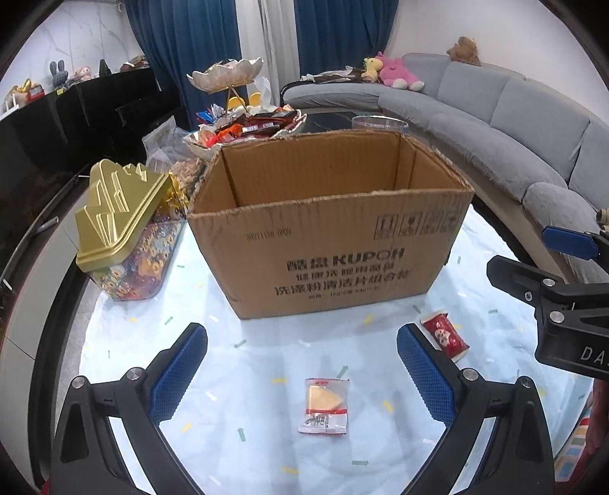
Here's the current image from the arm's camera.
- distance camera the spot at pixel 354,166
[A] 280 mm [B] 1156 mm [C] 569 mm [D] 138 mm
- A
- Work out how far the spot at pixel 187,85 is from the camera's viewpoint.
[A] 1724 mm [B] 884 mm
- A
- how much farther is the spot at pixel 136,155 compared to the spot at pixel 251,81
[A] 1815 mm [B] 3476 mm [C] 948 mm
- C
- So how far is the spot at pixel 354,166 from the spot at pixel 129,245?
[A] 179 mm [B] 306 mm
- B
